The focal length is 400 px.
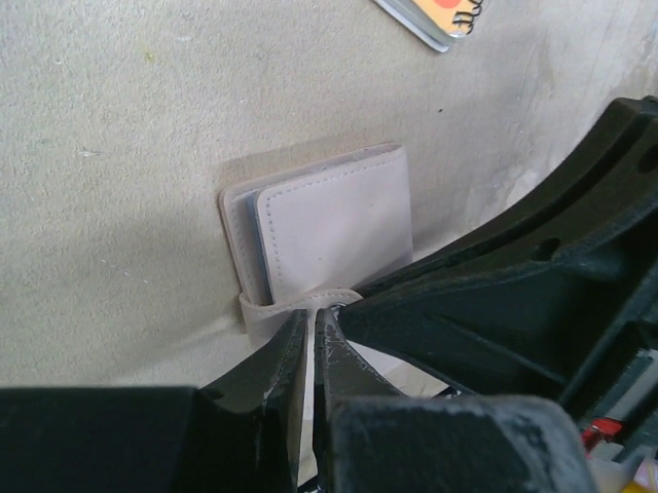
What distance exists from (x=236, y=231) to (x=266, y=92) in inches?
1.99

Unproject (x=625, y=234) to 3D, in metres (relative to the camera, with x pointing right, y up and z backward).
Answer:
(0.079, 0.004, -0.107)

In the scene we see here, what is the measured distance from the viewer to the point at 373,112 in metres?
0.17

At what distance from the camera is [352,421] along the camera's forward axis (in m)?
0.03

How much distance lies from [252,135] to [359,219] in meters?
0.05

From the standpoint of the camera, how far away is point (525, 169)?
0.24 metres

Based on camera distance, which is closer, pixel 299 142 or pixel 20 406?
pixel 20 406

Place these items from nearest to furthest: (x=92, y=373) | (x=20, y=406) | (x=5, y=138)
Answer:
(x=20, y=406), (x=5, y=138), (x=92, y=373)

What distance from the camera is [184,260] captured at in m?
0.14

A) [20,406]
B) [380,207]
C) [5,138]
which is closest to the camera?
[20,406]

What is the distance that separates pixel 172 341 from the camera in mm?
147

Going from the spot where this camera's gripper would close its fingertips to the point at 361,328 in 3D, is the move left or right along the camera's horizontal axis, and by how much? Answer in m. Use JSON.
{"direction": "right", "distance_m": 0.019}

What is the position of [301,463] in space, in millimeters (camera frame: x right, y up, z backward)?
(-17, -112, -208)

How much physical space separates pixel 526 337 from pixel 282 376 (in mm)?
91

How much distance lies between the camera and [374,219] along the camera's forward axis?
0.16 metres

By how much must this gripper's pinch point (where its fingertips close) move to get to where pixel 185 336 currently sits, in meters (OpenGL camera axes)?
(-0.048, -0.008, -0.001)

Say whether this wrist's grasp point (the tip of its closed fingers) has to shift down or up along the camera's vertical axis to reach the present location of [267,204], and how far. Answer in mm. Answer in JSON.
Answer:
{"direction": "up", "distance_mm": 40}

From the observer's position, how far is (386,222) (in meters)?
0.17

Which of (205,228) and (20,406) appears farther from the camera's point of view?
(205,228)

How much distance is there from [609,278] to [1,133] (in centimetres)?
16.8

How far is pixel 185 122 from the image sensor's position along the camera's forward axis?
0.420ft

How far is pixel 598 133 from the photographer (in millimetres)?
123

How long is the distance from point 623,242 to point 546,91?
0.533 ft

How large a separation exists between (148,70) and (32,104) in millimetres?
32

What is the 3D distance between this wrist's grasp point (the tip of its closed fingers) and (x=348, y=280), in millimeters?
25

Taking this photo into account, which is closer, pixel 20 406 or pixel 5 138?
pixel 20 406

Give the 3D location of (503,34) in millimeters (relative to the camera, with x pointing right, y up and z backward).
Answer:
(85, 109, -199)
